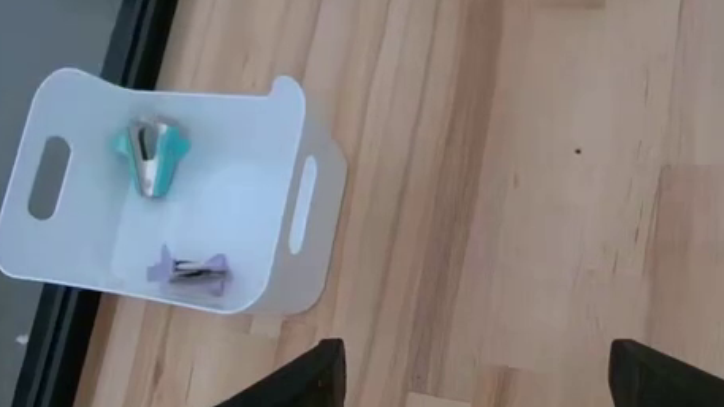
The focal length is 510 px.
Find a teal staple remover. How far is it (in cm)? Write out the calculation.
Pixel: (152, 144)
Endpoints: (127, 128), (174, 175)
Apparent span = sqrt((174 - 127)^2 + (175 - 128)^2) = 66 px
Real span ≈ 4.6 cm
Depth = focal length * real span / apparent span = 510 * 4.6 / 66 = 35.5 cm
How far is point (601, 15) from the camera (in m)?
0.339
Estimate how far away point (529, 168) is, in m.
0.332
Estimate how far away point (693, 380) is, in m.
0.083
